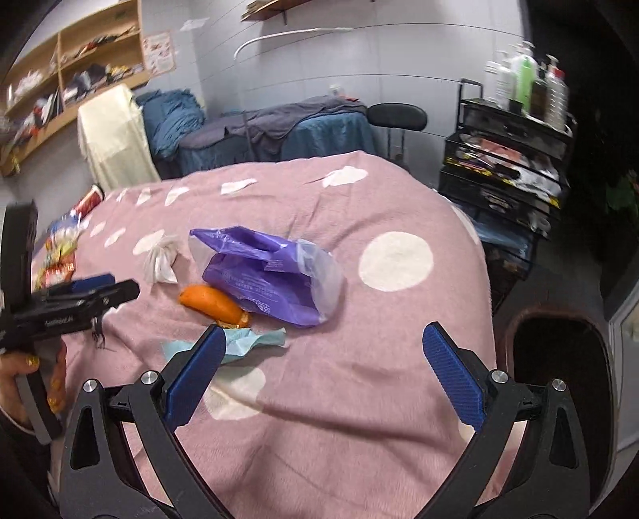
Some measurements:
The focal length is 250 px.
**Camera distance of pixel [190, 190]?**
46.2 cm

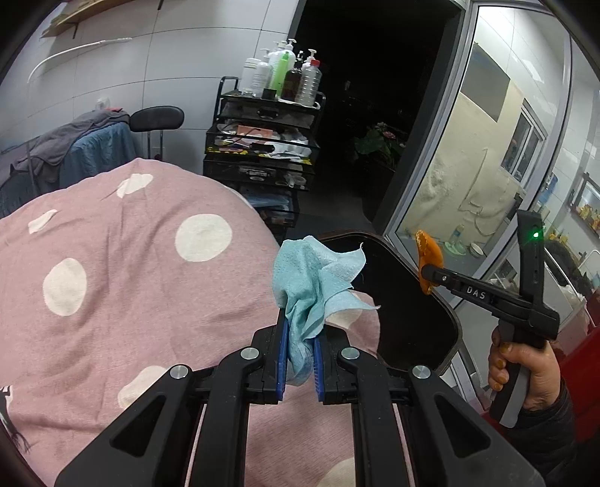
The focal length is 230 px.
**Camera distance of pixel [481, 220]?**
177.6 cm

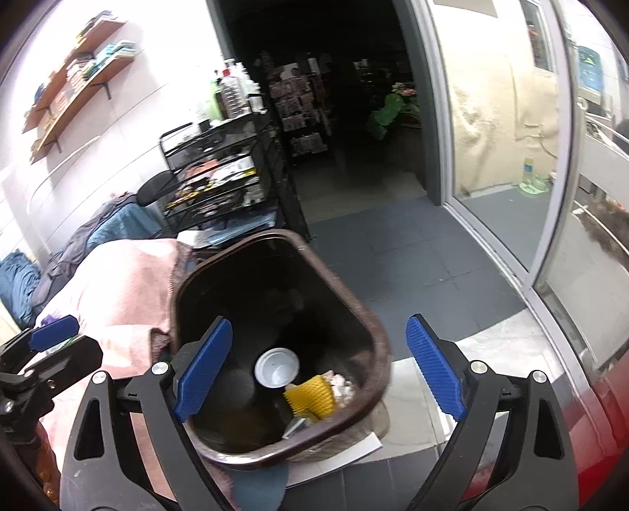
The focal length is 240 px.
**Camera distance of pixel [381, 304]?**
98.5 cm

